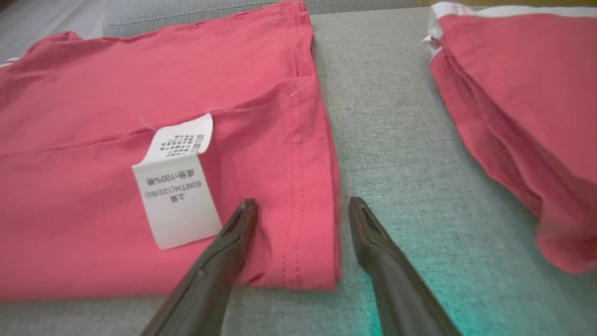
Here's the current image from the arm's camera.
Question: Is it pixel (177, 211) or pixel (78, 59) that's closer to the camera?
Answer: pixel (177, 211)

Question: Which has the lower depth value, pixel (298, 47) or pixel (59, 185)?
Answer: pixel (59, 185)

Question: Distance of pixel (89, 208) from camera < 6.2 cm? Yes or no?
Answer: No.

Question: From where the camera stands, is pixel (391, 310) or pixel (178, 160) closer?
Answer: pixel (391, 310)

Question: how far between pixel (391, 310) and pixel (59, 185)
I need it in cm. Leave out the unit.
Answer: 14.8

